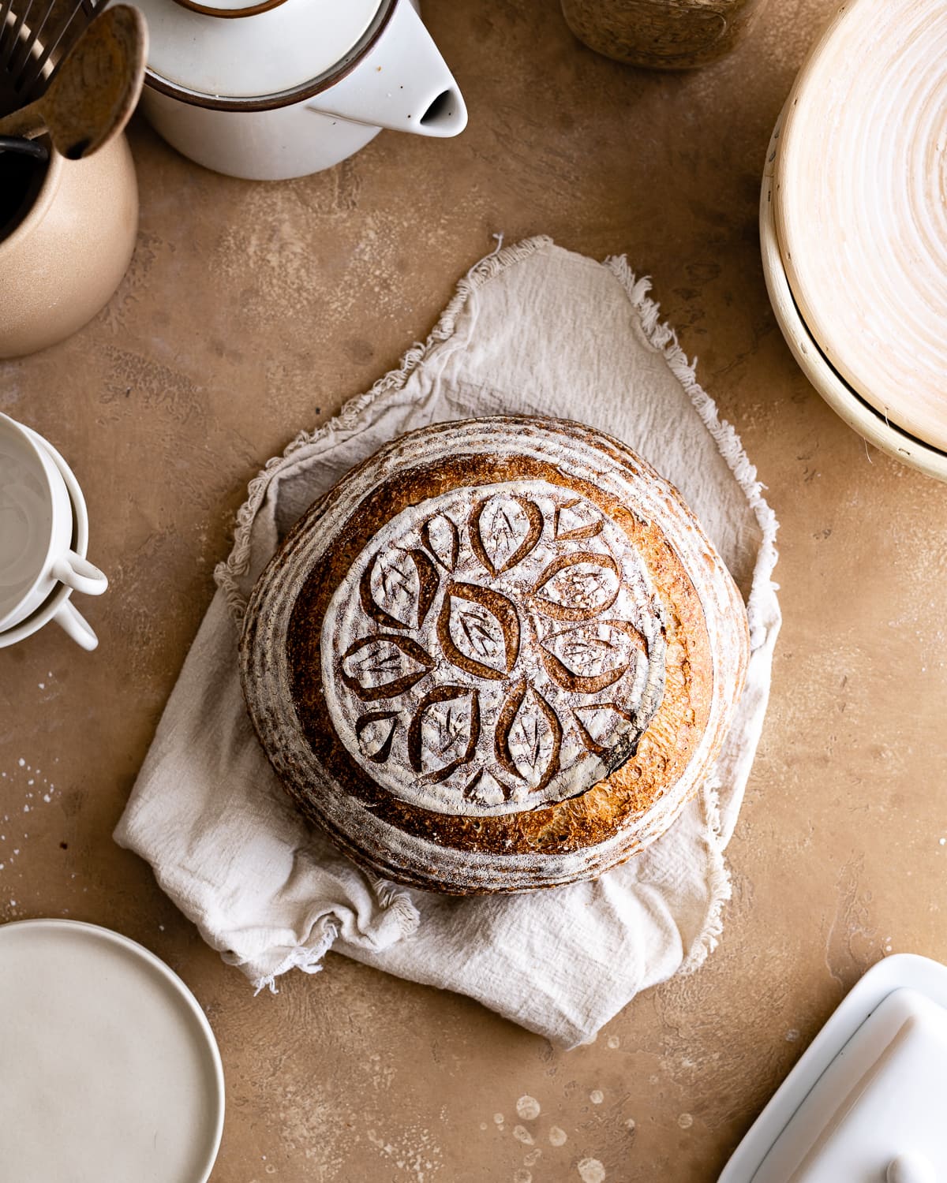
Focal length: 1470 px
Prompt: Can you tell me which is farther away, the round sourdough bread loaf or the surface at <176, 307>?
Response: the surface at <176, 307>

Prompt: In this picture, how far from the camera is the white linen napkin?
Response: 0.723 m

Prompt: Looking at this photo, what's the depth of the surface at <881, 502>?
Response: 0.766 m

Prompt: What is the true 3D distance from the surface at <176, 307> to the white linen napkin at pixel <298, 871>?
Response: 0.295 m

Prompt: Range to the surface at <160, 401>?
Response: 0.756 m

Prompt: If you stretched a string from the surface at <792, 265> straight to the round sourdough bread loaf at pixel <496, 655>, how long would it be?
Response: 0.230 m

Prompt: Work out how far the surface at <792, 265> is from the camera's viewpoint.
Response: 0.678 m

